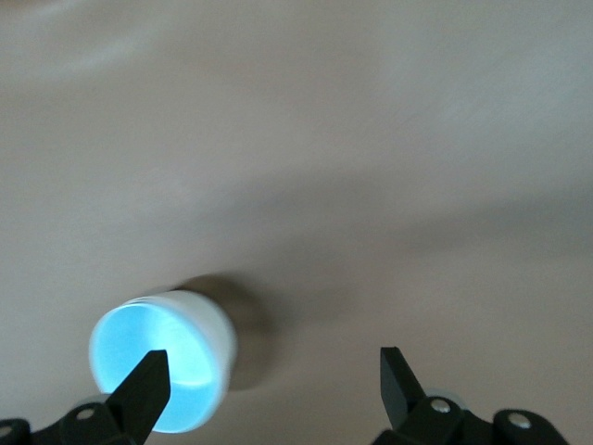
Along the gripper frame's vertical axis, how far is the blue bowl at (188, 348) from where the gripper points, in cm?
down: 8
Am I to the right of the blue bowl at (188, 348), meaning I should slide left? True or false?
True.
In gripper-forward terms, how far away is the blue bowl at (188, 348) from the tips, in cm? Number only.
16
